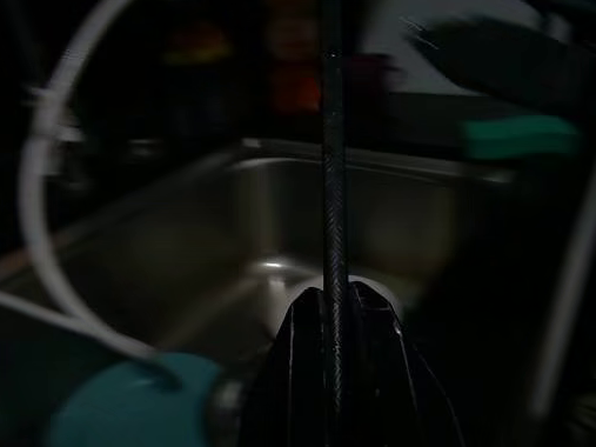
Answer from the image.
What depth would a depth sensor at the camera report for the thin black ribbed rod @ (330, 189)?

3.8in

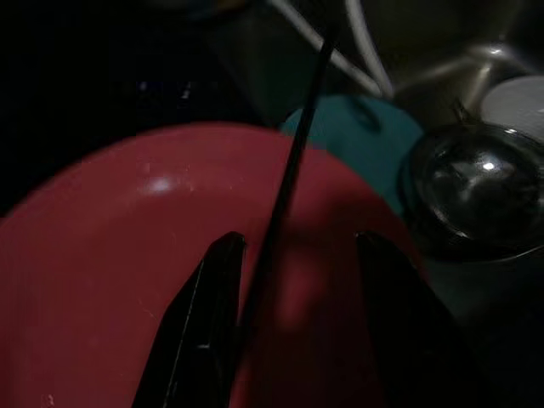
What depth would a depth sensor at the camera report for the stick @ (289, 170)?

6.8in

